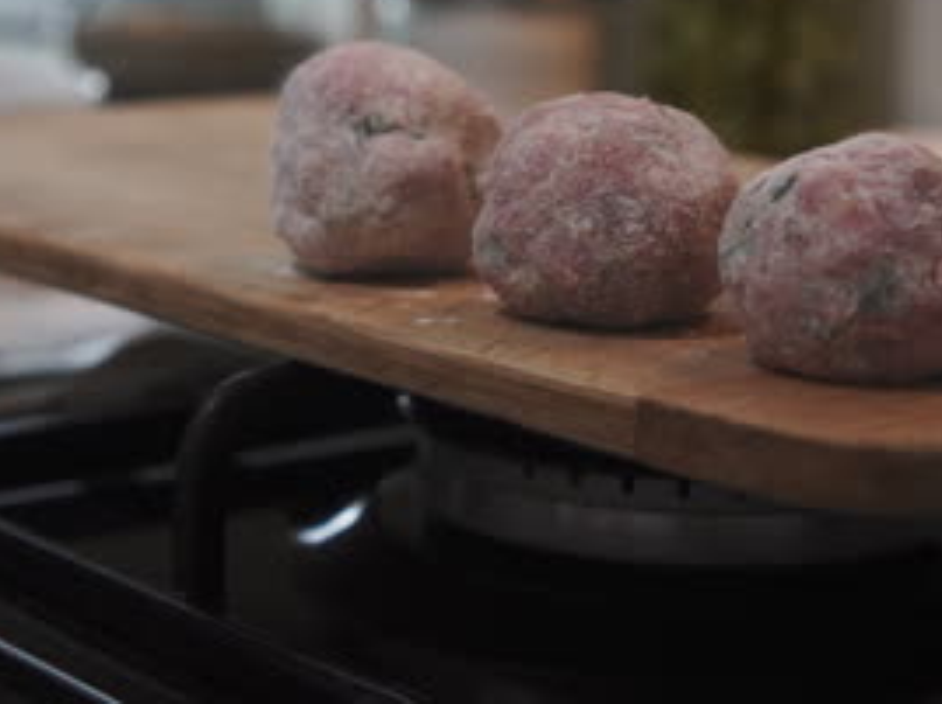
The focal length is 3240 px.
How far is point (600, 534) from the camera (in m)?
0.533
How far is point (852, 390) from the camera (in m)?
0.464
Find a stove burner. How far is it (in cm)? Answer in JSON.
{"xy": [621, 506], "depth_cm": 53.0}
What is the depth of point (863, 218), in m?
0.465
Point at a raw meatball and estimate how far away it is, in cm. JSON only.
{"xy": [863, 264], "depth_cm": 46.4}
